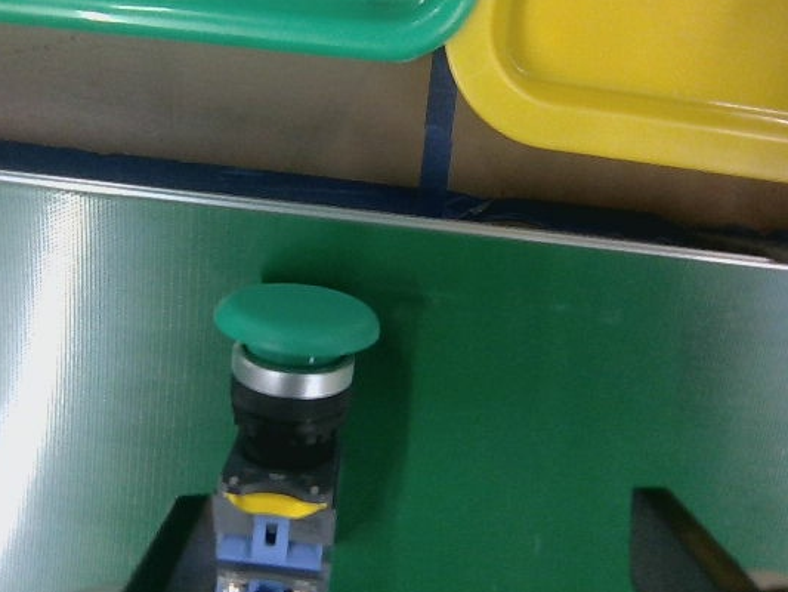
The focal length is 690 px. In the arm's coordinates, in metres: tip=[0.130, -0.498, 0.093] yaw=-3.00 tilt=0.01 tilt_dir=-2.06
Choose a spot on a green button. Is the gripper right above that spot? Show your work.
Green button: at (294, 341)
Going straight down, the gripper lands at: (409, 459)
Offset right in the image ≈ -0.028 m
Offset up in the image ≈ 0.040 m
Image right, in the arm's axes = (cos(yaw), sin(yaw)) = (cos(-3.00), sin(-3.00)) = (-0.990, -0.141)
Image up, in the arm's axes = (-sin(yaw), cos(yaw)) = (0.141, -0.990)
Move = offset right × image right + offset up × image up = -0.028 × (-0.990, -0.141) + 0.040 × (0.141, -0.990) = (0.033, -0.036) m
Target = tip + move = (0.130, -0.498) + (0.033, -0.036) = (0.163, -0.534) m
Distance to move = √(0.033² + (-0.036)²) = 0.049 m
Lined up (within 0.02 m)? 0.049 ≥ 0.02, so no
